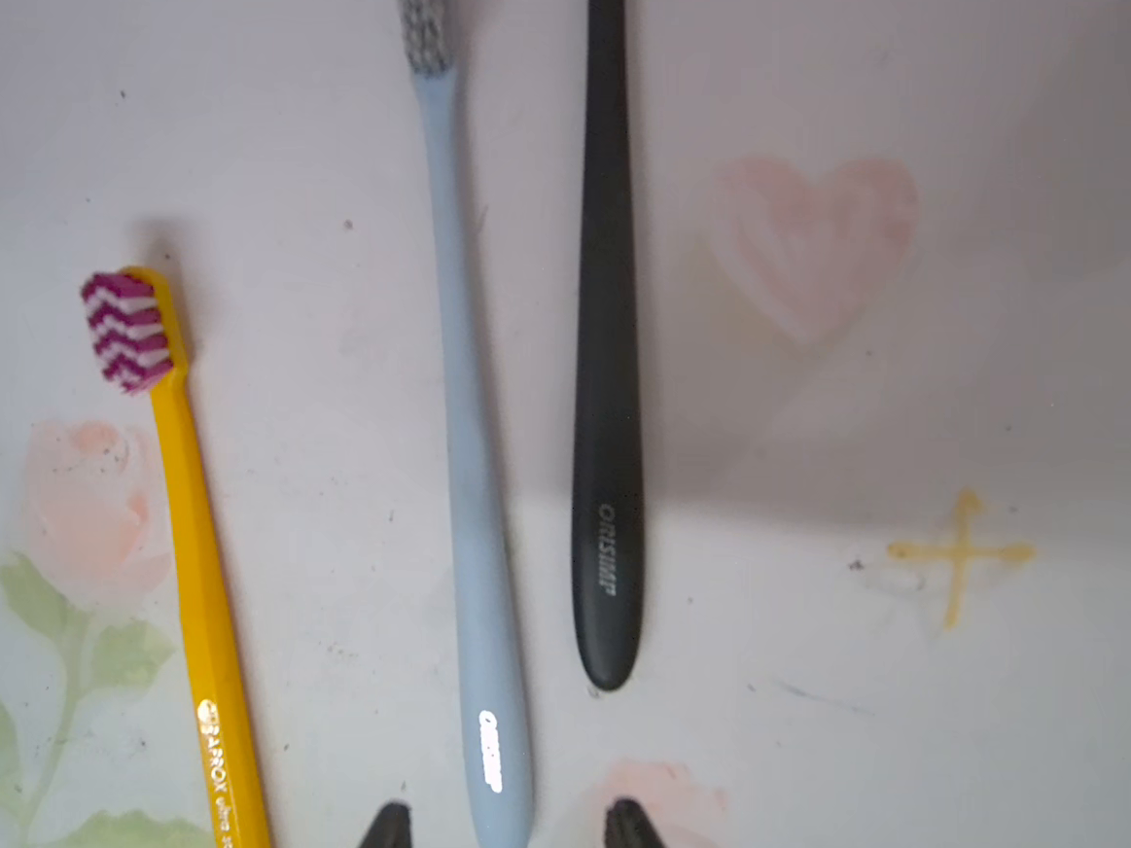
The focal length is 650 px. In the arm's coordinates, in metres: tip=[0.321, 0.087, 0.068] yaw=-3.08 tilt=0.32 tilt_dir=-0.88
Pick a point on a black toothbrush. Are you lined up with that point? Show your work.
Black toothbrush: pixel (611, 488)
Going straight down, the gripper lands at: (560, 635)
Gap right in the image: about 0.010 m
Gap up in the image: about 0.035 m
Image right, in the arm's axes = (cos(yaw), sin(yaw)) = (cos(-3.08), sin(-3.08)) = (-0.998, -0.062)
Image up, in the arm's axes = (-sin(yaw), cos(yaw)) = (0.062, -0.998)
Move = gap right * image right + gap up * image up = 0.010 * (-0.998, -0.062) + 0.035 * (0.062, -0.998) = (-0.008, -0.036) m
New position = tip + move = (0.321, 0.087) + (-0.008, -0.036) = (0.313, 0.051) m
Length of the move = sqrt((-0.008)^2 + (-0.036)^2) = 0.037 m
Lined up (within 0.02 m)? 0.037 >= 0.02, so no
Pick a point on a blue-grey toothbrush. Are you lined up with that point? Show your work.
Blue-grey toothbrush: pixel (494, 724)
Going straight down, the gripper lands at: (560, 635)
Gap right in the image: about -0.015 m
Gap up in the image: about -0.020 m
Image right, in the arm's axes = (cos(yaw), sin(yaw)) = (cos(-3.08), sin(-3.08)) = (-0.998, -0.062)
Image up, in the arm's axes = (-sin(yaw), cos(yaw)) = (0.062, -0.998)
Move = gap right * image right + gap up * image up = -0.015 * (-0.998, -0.062) + (-0.020) * (0.062, -0.998) = (0.014, 0.021) m
New position = tip + move = (0.321, 0.087) + (0.014, 0.021) = (0.335, 0.108) m
Length of the move = sqrt(0.014^2 + 0.021^2) = 0.025 m
Lined up (within 0.02 m)? 0.025 >= 0.02, so no
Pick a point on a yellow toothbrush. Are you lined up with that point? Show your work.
Yellow toothbrush: pixel (124, 298)
Going straight down, the gripper lands at: (560, 635)
Gap right in the image: about -0.091 m
Gap up in the image: about 0.071 m
Image right, in the arm's axes = (cos(yaw), sin(yaw)) = (cos(-3.08), sin(-3.08)) = (-0.998, -0.062)
Image up, in the arm's axes = (-sin(yaw), cos(yaw)) = (0.062, -0.998)
Move = gap right * image right + gap up * image up = -0.091 * (-0.998, -0.062) + 0.071 * (0.062, -0.998) = (0.095, -0.065) m
New position = tip + move = (0.321, 0.087) + (0.095, -0.065) = (0.416, 0.022) m
Length of the move = sqrt(0.095^2 + (-0.065)^2) = 0.115 m
Lined up (within 0.02 m)? 0.115 >= 0.02, so no
